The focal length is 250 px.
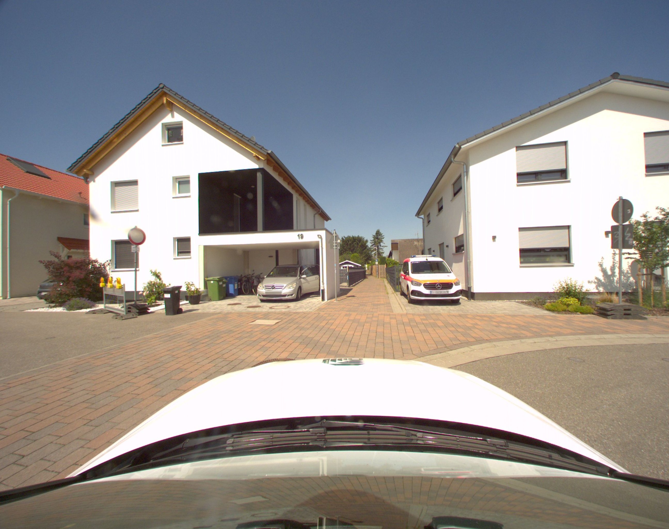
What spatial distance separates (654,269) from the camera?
7.28 m

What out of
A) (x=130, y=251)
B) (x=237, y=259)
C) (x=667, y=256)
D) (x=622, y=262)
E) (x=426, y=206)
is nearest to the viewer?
(x=667, y=256)

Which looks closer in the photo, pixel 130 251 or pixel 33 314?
pixel 33 314

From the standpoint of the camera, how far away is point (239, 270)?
15.1m

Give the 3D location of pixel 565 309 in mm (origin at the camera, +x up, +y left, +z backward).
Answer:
(-1314, -6462, -7155)

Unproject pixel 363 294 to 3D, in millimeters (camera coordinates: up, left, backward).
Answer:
(-1620, -1301, -13197)

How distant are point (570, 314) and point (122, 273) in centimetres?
1752

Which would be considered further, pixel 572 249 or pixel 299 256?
pixel 299 256

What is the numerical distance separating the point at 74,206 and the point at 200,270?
488 inches

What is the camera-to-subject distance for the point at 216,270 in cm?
1287

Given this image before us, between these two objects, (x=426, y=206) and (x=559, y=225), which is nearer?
(x=559, y=225)

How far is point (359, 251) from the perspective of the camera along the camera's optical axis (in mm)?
42697

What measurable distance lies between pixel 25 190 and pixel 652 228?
26834 millimetres

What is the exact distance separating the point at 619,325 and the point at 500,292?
3.85 meters

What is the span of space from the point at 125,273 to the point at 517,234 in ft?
56.6

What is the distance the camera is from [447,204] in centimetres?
1325

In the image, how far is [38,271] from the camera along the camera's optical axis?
1442cm

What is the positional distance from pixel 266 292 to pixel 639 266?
40.1ft

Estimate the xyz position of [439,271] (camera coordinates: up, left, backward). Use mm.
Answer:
(-310, -3787, -9478)

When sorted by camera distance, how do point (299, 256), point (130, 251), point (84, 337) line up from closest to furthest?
point (84, 337)
point (130, 251)
point (299, 256)

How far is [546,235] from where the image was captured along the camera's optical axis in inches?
363

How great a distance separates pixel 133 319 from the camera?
25.6 ft

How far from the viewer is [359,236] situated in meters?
46.8
